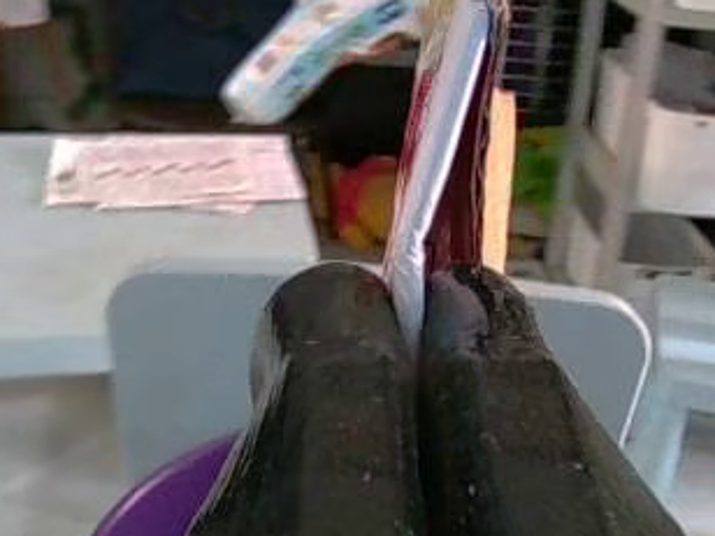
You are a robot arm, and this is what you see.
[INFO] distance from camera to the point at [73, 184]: 113 centimeters
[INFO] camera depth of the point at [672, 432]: 123 centimeters
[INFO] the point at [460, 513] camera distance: 6 centimeters
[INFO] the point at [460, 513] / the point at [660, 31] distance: 142 centimeters
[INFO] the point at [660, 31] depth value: 137 centimeters
